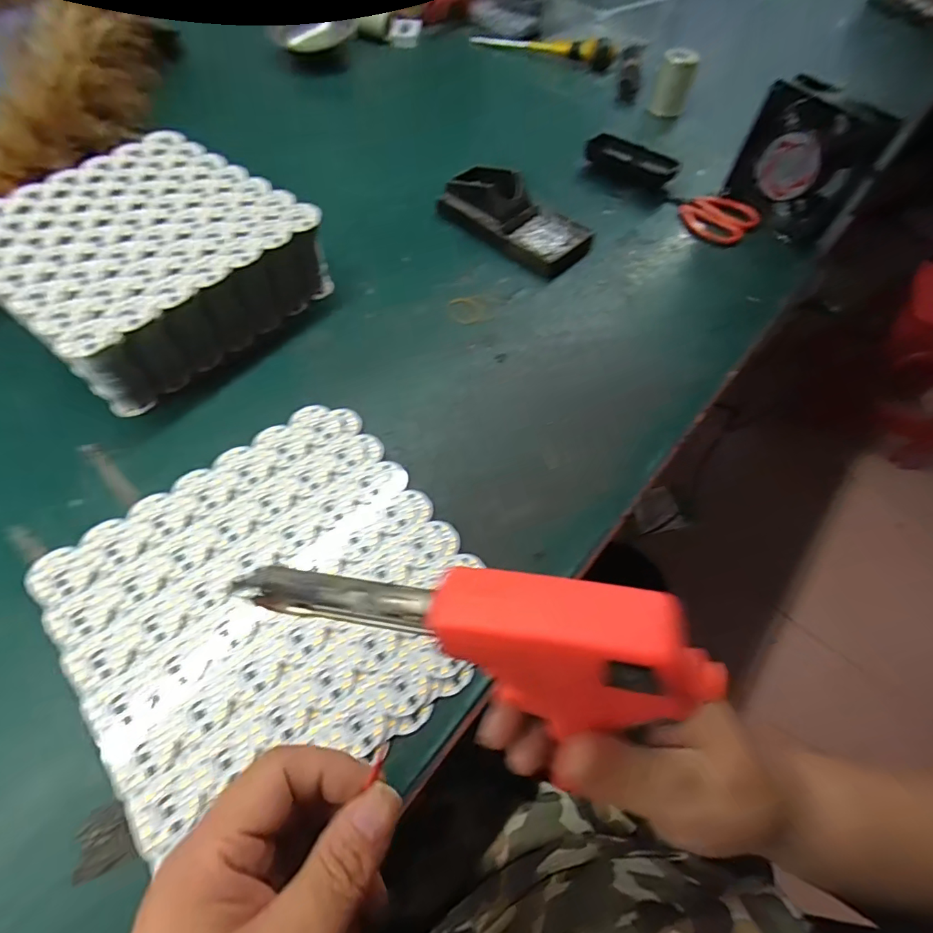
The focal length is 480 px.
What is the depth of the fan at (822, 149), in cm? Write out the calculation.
Endpoints: (851, 97), (780, 237)
True size: about 16.2 cm
Apparent size = sqrt((851 - 780)^2 + (237 - 97)^2) = 157 px
Depth = focal length * true size / apparent size = 480 * 16.2 / 157 = 49.5 cm
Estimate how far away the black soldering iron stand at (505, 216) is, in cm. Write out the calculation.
Endpoints: (453, 177), (582, 258)
True size: about 15.8 cm
Apparent size = sqrt((582 - 453)^2 + (258 - 177)^2) = 152 px
Depth = focal length * true size / apparent size = 480 * 15.8 / 152 = 49.9 cm
